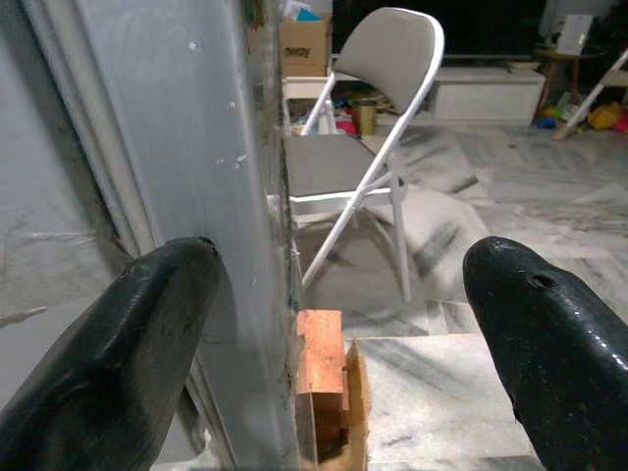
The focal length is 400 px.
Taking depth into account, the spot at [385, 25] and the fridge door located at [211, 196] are 981 millimeters apart.
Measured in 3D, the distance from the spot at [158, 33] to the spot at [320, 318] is 826 millimeters.
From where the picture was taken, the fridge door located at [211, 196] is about 95 millimeters away.
